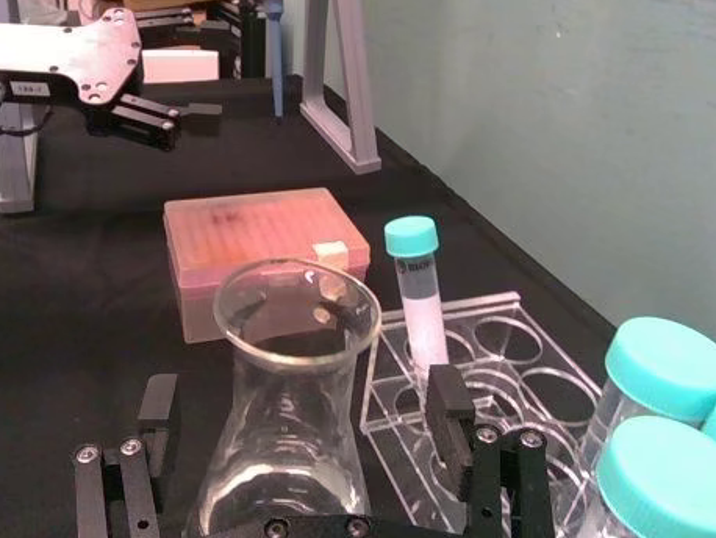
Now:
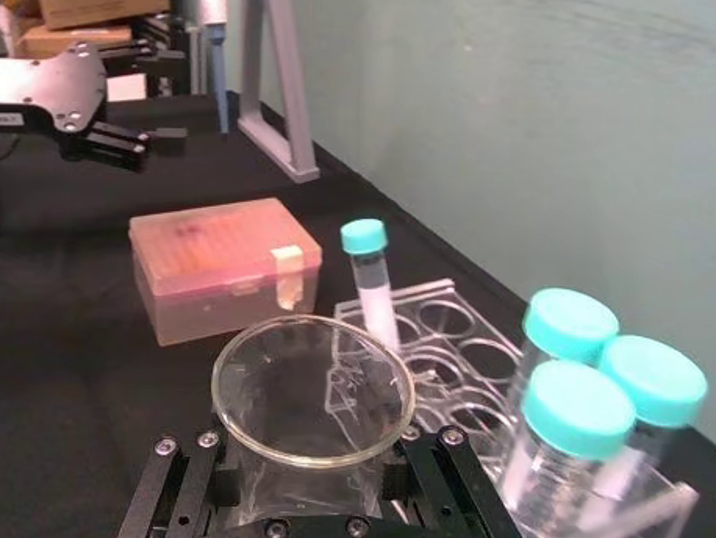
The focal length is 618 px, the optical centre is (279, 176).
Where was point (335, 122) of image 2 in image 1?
[409, 113]
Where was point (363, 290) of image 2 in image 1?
[407, 299]
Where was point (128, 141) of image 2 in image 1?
[158, 117]
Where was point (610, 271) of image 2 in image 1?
[715, 292]
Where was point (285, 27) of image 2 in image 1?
[349, 3]
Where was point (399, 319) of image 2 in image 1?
[450, 336]
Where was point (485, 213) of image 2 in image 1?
[569, 218]
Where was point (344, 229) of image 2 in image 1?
[388, 226]
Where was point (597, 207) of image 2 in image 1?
[704, 217]
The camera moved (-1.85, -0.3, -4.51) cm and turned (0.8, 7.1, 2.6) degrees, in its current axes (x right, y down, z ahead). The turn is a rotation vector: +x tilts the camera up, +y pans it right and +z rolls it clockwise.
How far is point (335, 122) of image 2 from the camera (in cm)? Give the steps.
Match in image 1: (409, 113)
Lens distortion: small
With the camera's turn undone = (409, 113) rotated by (-0.8, -7.1, -2.6) degrees = (328, 119)
Parallax in x = 328 - 335 = -7 px, too small to triangulate
Depth ≈ 120.0 cm
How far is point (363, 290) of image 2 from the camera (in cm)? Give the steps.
Match in image 1: (407, 299)
Lens distortion: small
With the camera's turn undone = (407, 299) rotated by (-0.8, -7.1, -2.6) degrees = (335, 302)
Parallax in x = 335 - 363 = -28 px
Pixels from centre = 335 - 279 = 56 px
Depth = (focal length · move right - pixels from centre · move ahead) / parallax = (618 · (-1.85) - 56 · (-4.51)) / (-28) = (-1143.3 - (-252.56)) / (-28) = -890.74 / (-28) = 31.8 cm
